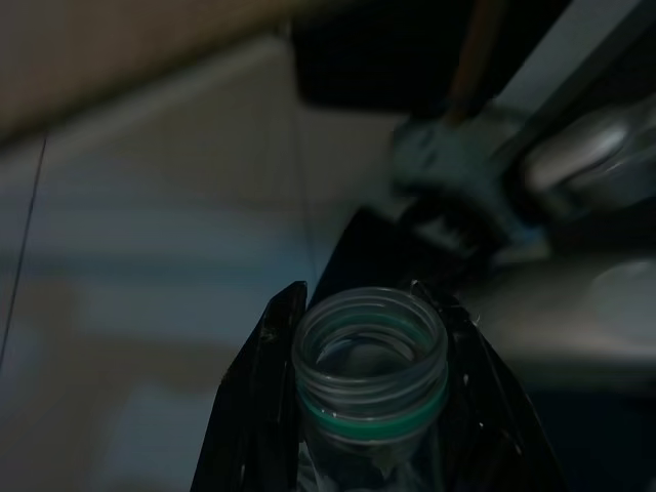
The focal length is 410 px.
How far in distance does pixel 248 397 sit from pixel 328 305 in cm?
2.7

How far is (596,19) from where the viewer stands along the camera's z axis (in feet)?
2.932

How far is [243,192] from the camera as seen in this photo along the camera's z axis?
3.151 ft

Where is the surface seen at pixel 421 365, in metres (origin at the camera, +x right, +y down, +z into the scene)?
(0.016, 0.022, 0.074)

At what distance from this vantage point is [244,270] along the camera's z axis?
2.898 feet

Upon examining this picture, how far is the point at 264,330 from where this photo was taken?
0.085 meters

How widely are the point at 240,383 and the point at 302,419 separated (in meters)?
0.014

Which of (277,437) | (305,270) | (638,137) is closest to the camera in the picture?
(277,437)

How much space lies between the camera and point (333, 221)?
977mm

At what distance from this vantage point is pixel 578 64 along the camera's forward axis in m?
0.910

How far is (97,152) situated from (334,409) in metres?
1.007

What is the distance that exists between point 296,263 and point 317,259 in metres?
0.048

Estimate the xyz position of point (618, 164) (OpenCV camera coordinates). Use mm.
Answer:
(184, -48, 266)

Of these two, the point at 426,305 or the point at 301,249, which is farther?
the point at 301,249

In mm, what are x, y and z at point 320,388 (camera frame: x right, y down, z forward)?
(-2, 26, 74)

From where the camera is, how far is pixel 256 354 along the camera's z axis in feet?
0.259

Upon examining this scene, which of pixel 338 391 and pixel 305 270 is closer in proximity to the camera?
pixel 338 391

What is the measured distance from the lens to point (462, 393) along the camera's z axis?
7.3 cm

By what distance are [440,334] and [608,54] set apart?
101.6cm

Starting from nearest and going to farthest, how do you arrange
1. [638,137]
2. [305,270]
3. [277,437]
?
[277,437] < [638,137] < [305,270]

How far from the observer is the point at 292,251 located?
0.921 metres

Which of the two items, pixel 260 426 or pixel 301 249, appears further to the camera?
pixel 301 249

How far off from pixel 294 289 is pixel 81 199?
0.934 metres
